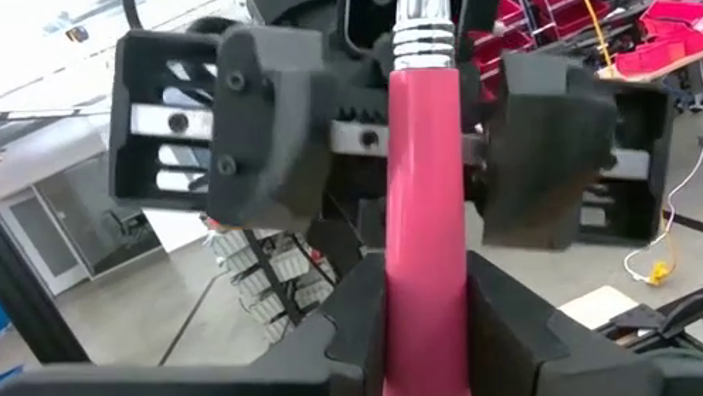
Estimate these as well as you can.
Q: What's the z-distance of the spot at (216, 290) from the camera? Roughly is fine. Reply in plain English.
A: The depth is 4.8 meters.
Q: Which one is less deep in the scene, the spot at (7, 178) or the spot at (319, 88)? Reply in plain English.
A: The spot at (319, 88), I think.
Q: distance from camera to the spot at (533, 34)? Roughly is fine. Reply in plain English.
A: 4.6 meters or so.
